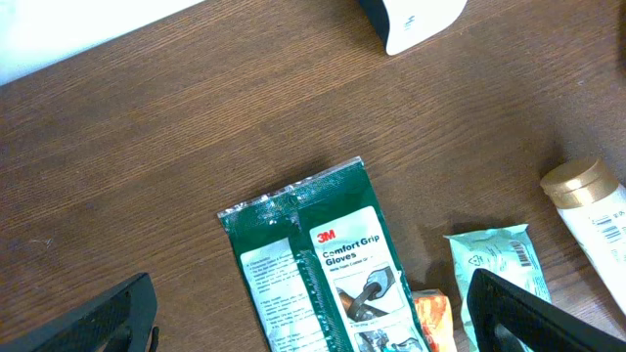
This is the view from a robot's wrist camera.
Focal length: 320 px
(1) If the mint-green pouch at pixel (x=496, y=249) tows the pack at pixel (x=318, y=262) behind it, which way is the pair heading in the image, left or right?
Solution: right
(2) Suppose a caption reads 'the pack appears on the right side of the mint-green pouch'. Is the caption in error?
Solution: yes
